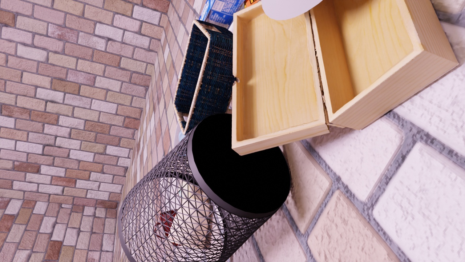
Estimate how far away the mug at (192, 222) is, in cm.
79.0
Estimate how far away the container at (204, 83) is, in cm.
63.1
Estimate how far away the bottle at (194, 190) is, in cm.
86.7
